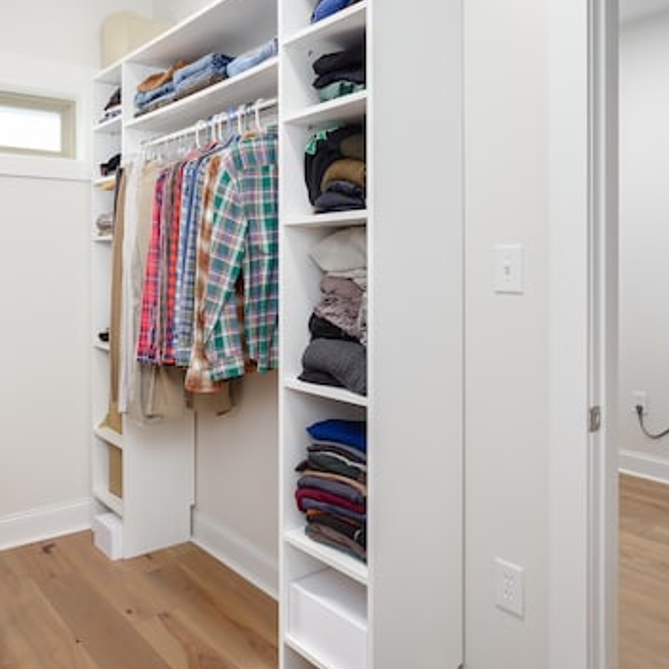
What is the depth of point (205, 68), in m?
2.355
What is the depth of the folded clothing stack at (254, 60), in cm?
216.2
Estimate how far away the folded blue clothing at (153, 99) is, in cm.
265.4
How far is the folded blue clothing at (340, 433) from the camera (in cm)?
181.9
